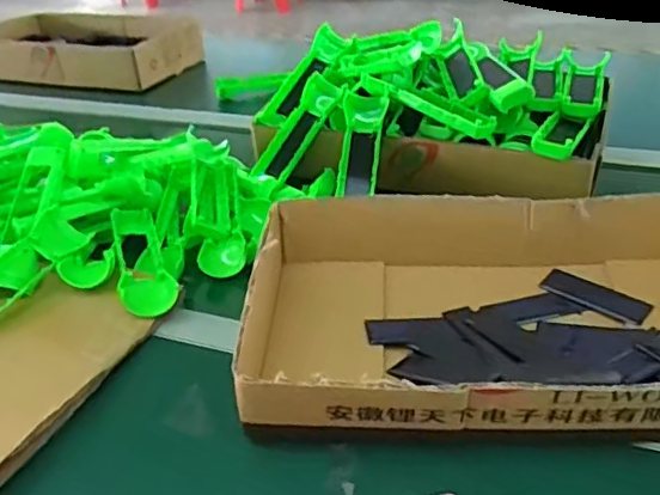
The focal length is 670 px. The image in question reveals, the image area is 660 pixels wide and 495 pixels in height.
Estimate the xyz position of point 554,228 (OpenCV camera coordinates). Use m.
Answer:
(0.207, -0.017, 0.619)

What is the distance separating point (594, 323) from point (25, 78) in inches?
44.73

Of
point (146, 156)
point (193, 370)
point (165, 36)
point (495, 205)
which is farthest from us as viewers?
point (165, 36)

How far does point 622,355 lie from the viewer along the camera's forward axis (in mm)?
526

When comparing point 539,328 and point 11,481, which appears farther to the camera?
point 539,328

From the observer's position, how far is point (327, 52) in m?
0.900

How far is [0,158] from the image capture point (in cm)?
73.3

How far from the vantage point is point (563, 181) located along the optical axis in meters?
0.721

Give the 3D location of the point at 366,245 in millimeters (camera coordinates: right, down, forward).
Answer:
(35, -2, 644)

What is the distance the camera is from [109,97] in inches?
48.66

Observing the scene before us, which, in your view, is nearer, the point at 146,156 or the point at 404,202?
the point at 404,202

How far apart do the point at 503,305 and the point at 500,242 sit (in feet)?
0.216

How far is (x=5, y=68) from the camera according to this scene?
1322 mm

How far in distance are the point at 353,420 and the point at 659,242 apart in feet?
1.112

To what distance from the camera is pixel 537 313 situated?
591mm

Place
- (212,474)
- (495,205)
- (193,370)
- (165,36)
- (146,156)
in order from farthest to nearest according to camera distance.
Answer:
(165,36)
(146,156)
(495,205)
(193,370)
(212,474)

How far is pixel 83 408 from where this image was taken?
0.543m

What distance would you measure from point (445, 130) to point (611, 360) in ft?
1.104

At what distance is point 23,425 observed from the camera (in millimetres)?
500

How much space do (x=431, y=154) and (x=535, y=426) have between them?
15.05 inches

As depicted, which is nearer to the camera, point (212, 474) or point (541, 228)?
point (212, 474)

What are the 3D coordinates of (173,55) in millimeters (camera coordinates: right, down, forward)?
(-294, -362, 1265)

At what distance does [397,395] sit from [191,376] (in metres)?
0.198
